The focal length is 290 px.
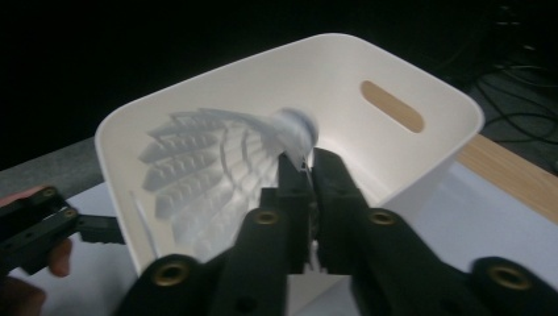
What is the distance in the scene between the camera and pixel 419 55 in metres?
1.360

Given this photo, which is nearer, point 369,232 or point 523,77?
point 369,232

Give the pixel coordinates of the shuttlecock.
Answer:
(217, 178)

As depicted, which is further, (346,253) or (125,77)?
(125,77)

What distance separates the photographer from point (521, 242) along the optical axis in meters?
0.294

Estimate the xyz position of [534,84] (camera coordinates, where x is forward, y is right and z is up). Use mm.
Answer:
(1480, 1335, 377)

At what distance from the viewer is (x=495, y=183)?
0.371 m

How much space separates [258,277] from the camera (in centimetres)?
5.2

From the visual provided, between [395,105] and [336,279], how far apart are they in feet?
1.080

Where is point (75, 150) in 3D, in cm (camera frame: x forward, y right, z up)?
(127.0, -90.6, 2.9)

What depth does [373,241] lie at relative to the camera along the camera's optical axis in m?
0.061

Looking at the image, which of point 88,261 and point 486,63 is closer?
point 88,261

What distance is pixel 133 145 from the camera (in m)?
0.250

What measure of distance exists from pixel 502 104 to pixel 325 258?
1746mm

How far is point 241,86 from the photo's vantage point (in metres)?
0.289

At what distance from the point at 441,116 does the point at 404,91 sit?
0.042 meters

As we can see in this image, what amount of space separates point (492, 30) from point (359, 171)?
1.391m

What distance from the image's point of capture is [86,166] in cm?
121.9
